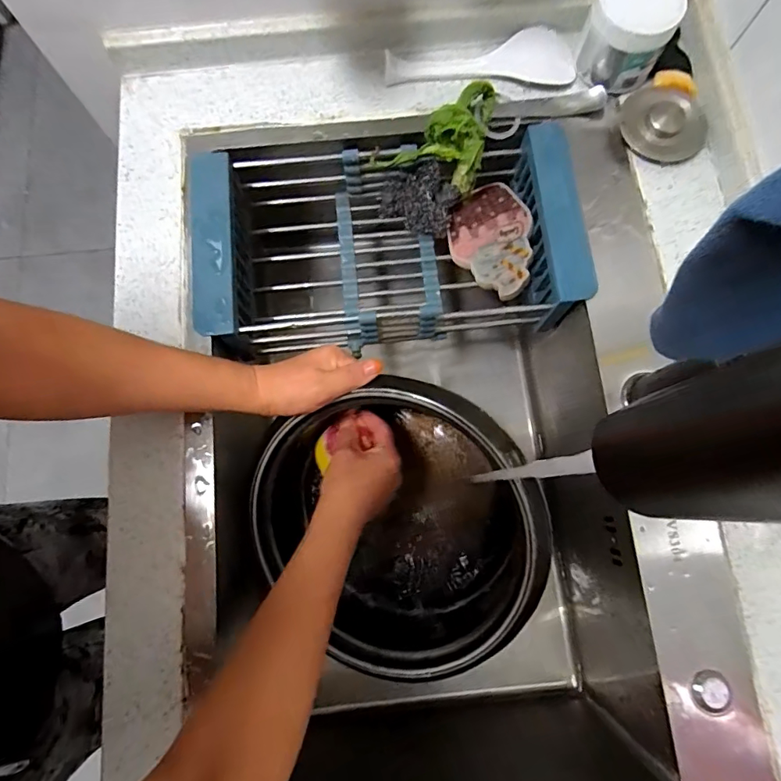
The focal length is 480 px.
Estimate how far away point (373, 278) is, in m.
0.466
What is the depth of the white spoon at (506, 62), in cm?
48.9
